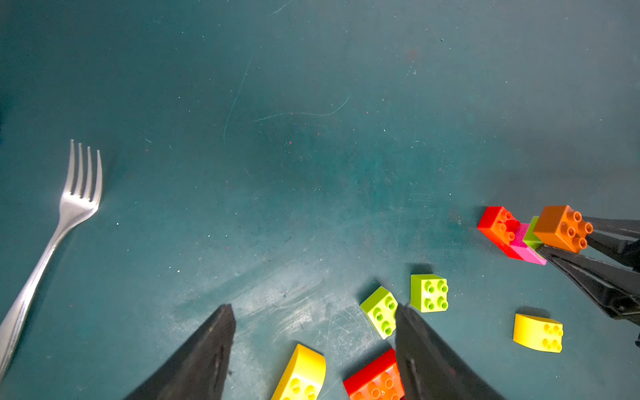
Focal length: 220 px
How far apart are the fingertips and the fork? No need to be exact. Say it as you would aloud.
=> Twenty-two centimetres.
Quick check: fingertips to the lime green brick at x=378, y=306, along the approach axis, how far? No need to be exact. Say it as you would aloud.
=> Nine centimetres.
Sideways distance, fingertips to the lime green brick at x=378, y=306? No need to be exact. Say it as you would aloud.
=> Right by six centimetres.
